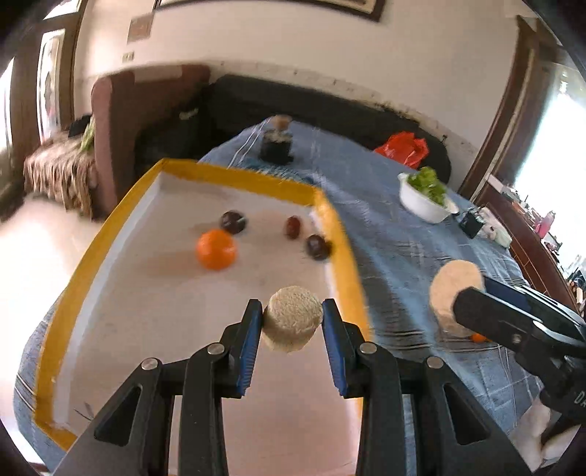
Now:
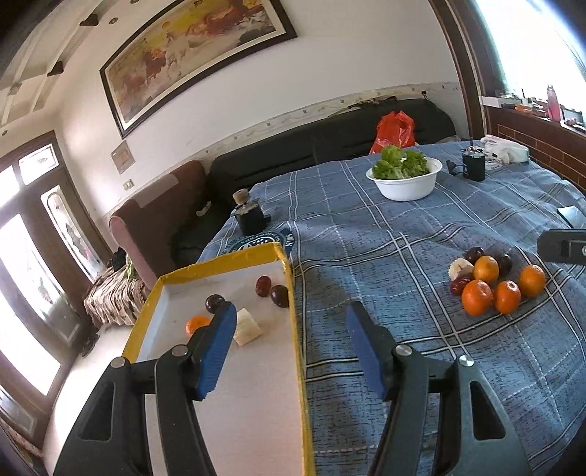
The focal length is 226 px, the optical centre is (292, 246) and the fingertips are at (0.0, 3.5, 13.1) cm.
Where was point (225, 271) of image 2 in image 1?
[240, 188]
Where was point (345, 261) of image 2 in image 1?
[372, 241]
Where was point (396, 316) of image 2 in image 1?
[414, 308]
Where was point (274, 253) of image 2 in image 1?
[311, 198]
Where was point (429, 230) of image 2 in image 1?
[434, 251]
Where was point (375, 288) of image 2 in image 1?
[396, 277]
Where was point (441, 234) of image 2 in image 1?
[442, 261]
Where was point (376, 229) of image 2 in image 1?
[394, 226]
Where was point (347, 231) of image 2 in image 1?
[372, 214]
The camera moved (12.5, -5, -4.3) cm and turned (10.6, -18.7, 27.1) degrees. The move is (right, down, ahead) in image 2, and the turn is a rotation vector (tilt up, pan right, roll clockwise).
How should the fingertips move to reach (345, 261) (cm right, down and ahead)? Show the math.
Same point in image 1: (372, 241)
Lens distortion: small
With the camera's turn undone = (372, 241) rotated by (-10.6, 18.7, -27.1) degrees = (463, 222)
Parallax in x = 463 - 345 = 118 px
Pixels from centre = 463 - 292 = 171 px
Depth = (focal length · move right - pixels from centre · move ahead) / parallax = (226 · 12.5 - 171 · (-4.3)) / 118 = (2825 - (-735.3)) / 118 = 3560.3 / 118 = 30.2 cm
Right of the camera ≈ 7.3 cm
Down from the camera ≈ 2.1 cm
From the fingertips = (right, down, depth) - fingertips = (7.3, 2.1, 30.2) - (0.0, 3.5, 13.1) = (7.3, -1.4, 17.1) cm
Between the fingers? no
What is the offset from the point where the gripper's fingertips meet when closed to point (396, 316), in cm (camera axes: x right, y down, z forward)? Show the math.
Same point in image 1: (414, 308)
Lens distortion: too large to triangulate
Estimated depth ≈ 20.0 cm
Right of the camera ≈ 10.4 cm
Down from the camera ≈ 7.0 cm
From the fingertips = (right, down, depth) - fingertips = (10.4, 7.0, 20.0) - (0.0, 3.5, 13.1) = (10.4, 3.5, 6.9) cm
Between the fingers? no
